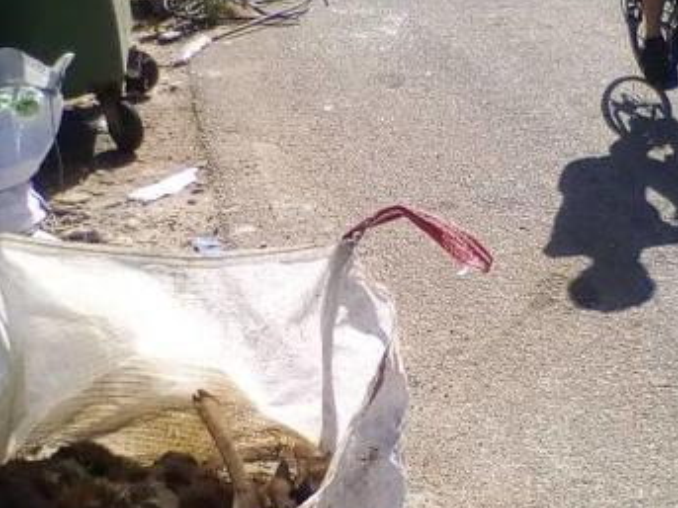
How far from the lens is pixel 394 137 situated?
21.5ft

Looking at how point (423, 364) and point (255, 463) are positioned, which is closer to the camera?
point (255, 463)

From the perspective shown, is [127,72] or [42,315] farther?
[127,72]

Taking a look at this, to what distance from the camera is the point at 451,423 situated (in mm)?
4140

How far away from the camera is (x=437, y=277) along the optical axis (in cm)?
508

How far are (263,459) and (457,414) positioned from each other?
0.86 meters

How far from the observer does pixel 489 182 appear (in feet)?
19.4

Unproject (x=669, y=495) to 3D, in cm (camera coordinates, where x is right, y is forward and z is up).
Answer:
(84, 374, -61)

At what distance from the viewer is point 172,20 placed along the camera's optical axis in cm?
894

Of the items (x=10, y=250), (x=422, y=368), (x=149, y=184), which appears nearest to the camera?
(x=10, y=250)

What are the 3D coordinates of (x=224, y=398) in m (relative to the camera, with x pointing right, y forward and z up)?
(-0.28, 3.50, -0.34)

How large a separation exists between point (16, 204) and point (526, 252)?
5.93ft

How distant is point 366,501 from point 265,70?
5482 mm

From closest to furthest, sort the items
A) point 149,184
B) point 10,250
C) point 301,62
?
point 10,250
point 149,184
point 301,62

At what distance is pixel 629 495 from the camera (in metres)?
3.75

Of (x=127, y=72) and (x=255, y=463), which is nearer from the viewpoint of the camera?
(x=255, y=463)

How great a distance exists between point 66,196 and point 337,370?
299 cm

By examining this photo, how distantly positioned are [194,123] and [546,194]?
1.96 metres

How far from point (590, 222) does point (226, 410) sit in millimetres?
2330

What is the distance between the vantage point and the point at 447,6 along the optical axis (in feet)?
29.9

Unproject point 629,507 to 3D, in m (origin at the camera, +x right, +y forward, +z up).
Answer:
(0.73, 3.71, -0.64)

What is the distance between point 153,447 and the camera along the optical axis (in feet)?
12.0

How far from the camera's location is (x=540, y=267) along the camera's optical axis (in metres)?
5.10
